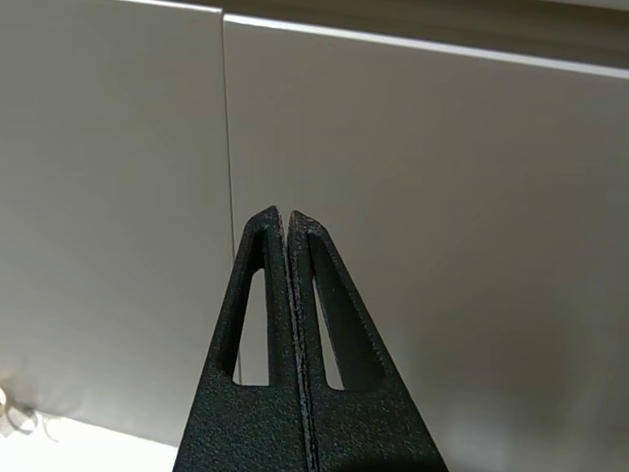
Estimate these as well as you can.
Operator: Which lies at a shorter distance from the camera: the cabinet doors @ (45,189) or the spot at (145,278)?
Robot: The cabinet doors @ (45,189) is nearer the lens.
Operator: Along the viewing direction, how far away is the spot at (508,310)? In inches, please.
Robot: Looks like 16.2 in.
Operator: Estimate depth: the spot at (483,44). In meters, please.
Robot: The camera is 0.250 m from the spot at (483,44).
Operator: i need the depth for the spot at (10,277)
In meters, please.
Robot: 0.537 m or so.
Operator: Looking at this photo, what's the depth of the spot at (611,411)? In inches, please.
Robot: It's 20.6 in away.
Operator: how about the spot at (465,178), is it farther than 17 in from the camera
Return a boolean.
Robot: False
